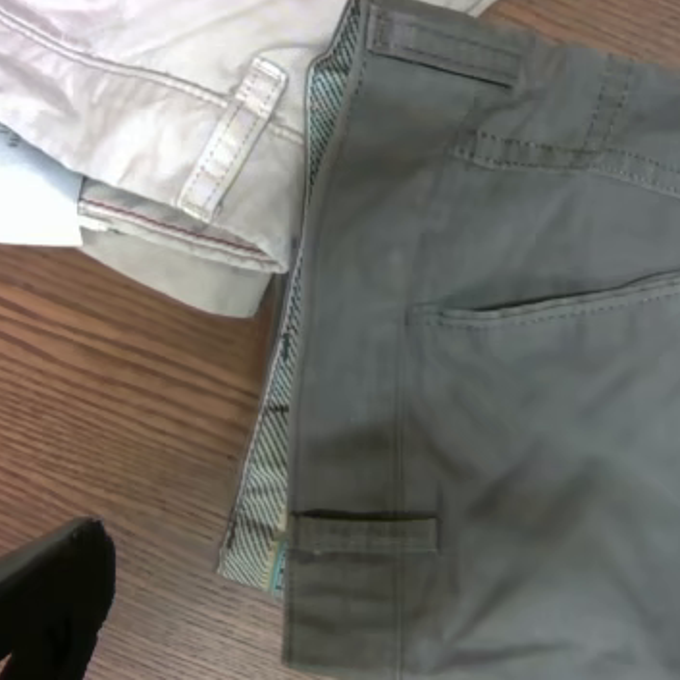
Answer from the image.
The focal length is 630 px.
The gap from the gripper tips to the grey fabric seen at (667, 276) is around 19.0 cm.
